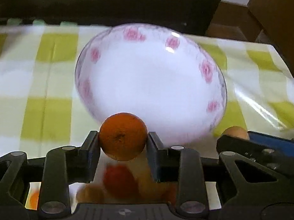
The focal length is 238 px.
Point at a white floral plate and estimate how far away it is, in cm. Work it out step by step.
Position in the image: (215, 71)
Endpoints: (79, 56), (225, 108)
Apparent size = √((225 − 79)² + (108 − 56)²) = 155 px
Real size ≈ 18.3 cm
Distance = focal length × real size / apparent size = 238 × 18.3 / 155 = 28.1 cm
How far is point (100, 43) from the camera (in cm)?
30.5
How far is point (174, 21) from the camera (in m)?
0.424
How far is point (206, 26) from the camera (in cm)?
43.8
